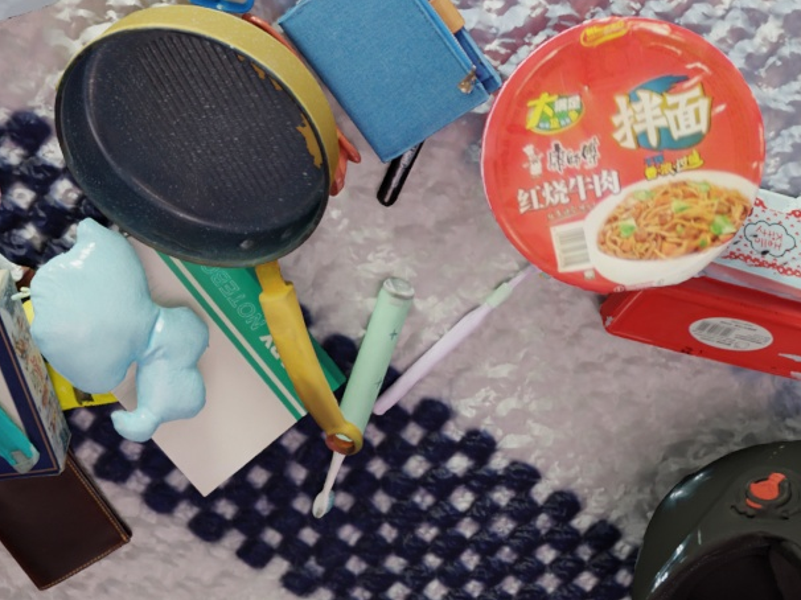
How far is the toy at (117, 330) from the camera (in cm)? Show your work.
Edges: (48, 261), (194, 417)
Physical span ~ 15.6 cm
Apparent span = sqrt((194 - 48)**2 + (417 - 261)**2) = 214 px
Focal length ~ 1210 px
Depth = focal length * physical span / apparent span = 1210 * 15.6 / 214 = 88.2 cm
